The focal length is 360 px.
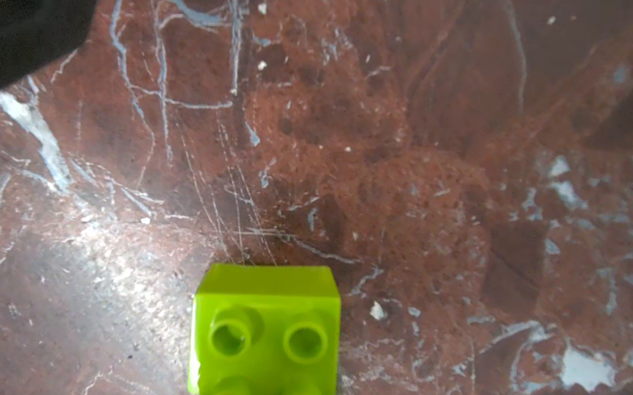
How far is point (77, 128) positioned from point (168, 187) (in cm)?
3.5

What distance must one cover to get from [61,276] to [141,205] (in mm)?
39

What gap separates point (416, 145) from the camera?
0.408 ft

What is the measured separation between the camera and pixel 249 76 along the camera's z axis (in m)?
0.11

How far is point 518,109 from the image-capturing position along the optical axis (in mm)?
126

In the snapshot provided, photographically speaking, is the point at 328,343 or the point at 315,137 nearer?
the point at 328,343

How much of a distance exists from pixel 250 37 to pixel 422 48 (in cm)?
5.4

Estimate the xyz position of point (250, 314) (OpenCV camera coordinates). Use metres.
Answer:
(-0.015, 0.024, 0.076)

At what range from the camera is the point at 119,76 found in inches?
4.30

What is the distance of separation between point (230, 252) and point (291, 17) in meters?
0.07

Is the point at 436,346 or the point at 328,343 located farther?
the point at 436,346

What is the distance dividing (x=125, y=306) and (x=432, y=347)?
0.11 m

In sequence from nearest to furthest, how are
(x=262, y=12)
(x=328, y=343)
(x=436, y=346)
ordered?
(x=328, y=343), (x=262, y=12), (x=436, y=346)

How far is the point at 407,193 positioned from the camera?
126 millimetres

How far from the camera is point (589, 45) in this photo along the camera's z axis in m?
0.13

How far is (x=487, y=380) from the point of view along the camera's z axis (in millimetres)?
141

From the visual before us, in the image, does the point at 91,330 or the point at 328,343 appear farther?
the point at 91,330

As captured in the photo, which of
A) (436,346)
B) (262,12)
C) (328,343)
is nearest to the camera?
(328,343)

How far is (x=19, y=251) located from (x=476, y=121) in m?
0.16

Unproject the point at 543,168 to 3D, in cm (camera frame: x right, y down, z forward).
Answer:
(7.3, -0.9, 13.1)

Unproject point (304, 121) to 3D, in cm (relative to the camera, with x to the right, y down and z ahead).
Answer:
(-0.5, -2.3, 11.9)

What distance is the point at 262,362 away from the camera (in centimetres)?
7.7

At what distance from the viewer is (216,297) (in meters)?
0.07
